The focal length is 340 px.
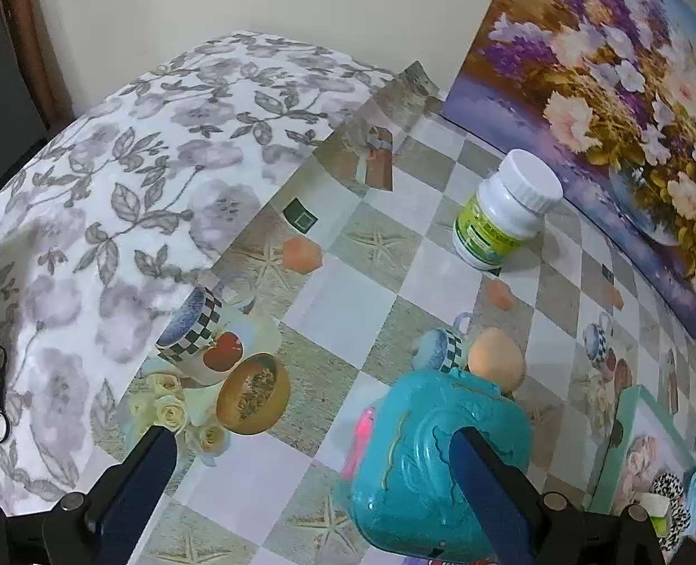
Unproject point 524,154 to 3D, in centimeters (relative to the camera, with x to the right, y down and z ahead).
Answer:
(13.6, -10.1, 22.4)

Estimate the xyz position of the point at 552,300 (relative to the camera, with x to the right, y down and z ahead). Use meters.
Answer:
(0.205, 0.010, 0.299)

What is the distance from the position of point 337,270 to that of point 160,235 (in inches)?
5.70

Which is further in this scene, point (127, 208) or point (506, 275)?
point (506, 275)

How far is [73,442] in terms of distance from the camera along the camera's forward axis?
154 mm

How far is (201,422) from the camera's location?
0.581 feet

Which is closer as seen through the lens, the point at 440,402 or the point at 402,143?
the point at 440,402

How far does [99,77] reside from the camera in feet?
2.26

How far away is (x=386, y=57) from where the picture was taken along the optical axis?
446 mm

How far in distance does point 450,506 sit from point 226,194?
0.27m

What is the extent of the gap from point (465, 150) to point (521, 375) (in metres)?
0.27

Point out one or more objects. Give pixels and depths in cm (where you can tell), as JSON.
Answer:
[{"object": "white pill bottle", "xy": [507, 217], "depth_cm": 23.3}, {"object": "teal case", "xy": [429, 478], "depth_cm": 11.7}, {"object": "flower painting", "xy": [646, 92]}, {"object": "bun", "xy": [496, 356], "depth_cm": 23.5}]

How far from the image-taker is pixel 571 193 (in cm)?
38.7

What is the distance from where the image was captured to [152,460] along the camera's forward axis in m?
0.08

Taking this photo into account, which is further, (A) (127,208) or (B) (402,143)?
(B) (402,143)

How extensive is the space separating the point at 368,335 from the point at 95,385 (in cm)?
19.7

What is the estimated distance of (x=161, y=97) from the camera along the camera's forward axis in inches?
13.23

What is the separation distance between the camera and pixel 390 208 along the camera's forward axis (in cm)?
29.9
